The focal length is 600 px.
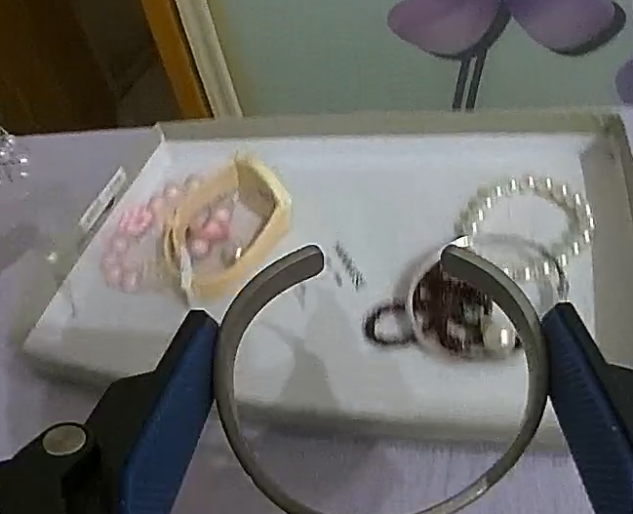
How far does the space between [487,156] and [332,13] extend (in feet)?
1.436

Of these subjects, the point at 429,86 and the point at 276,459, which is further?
the point at 429,86

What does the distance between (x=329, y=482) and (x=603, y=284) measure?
147 mm

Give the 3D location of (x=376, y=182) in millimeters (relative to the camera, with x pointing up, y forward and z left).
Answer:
(42, 337, -34)

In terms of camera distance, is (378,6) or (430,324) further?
(378,6)

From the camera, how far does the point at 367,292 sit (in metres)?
0.284

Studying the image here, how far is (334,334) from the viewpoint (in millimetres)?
272

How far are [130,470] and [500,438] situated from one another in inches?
6.29

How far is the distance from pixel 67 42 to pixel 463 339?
76.92 inches

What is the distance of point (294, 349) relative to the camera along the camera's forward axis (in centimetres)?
27.1

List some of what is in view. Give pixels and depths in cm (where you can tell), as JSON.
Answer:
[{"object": "grey open cuff bangle", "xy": [375, 390]}, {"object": "pearl bracelet", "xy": [531, 215]}, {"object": "pink bead bracelet", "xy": [136, 229]}, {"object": "silver ring", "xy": [453, 312]}, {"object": "shallow white tray", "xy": [629, 234], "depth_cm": 25.5}, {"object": "cream bangle", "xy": [228, 234]}]

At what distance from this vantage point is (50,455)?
7.9 centimetres

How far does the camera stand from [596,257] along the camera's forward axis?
0.860 feet

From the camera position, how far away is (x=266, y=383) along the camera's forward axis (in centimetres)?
26.2

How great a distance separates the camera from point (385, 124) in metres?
0.345

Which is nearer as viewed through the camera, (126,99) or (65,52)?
(65,52)

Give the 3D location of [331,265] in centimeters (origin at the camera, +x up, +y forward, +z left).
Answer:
(-0.4, 30.2, -0.7)

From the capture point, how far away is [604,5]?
0.584 meters
